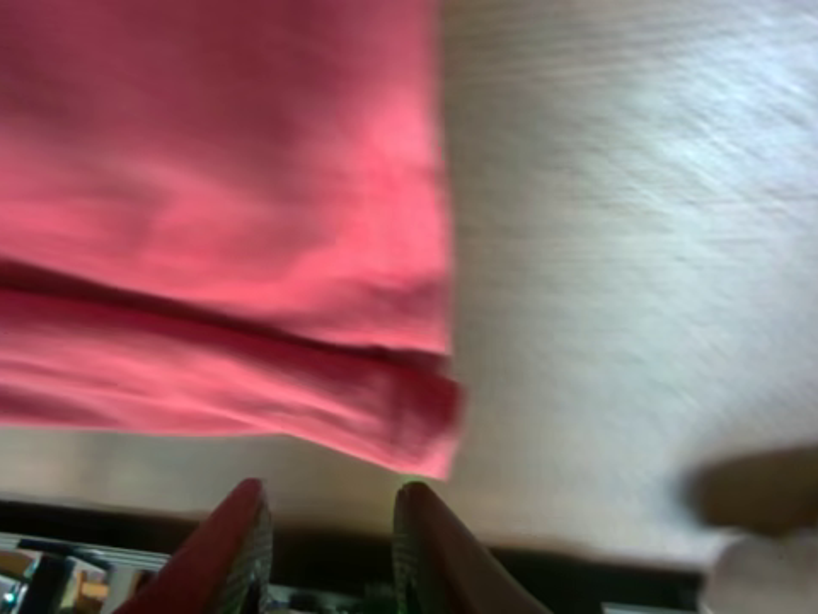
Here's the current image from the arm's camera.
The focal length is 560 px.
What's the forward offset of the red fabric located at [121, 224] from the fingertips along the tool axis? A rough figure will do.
4 cm.

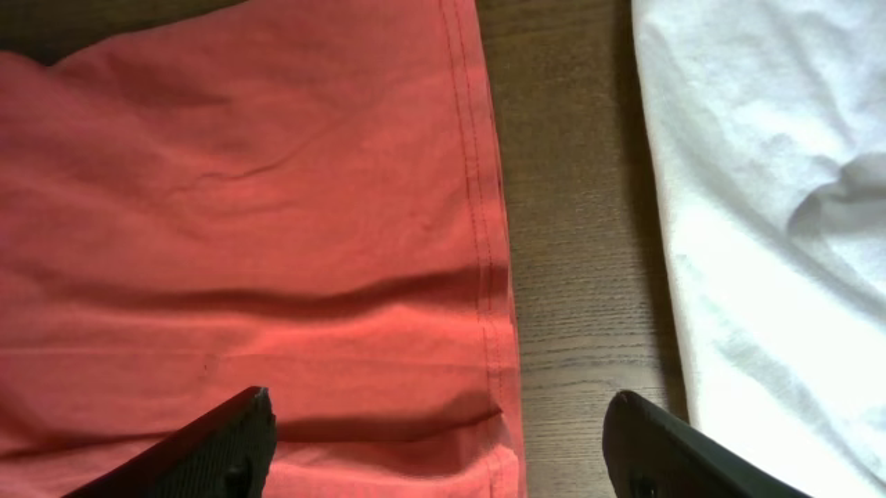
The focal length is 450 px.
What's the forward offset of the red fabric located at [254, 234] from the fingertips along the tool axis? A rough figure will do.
14 cm.

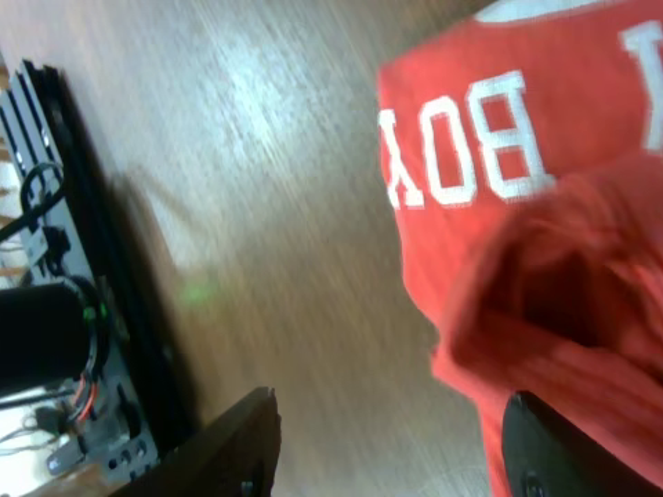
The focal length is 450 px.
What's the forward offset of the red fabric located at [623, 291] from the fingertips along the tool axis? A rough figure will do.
4 cm.

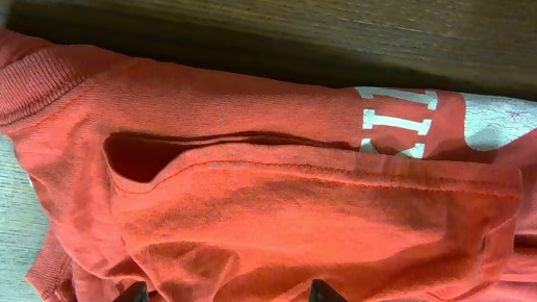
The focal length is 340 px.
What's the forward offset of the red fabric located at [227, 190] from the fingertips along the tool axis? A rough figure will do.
6 cm.

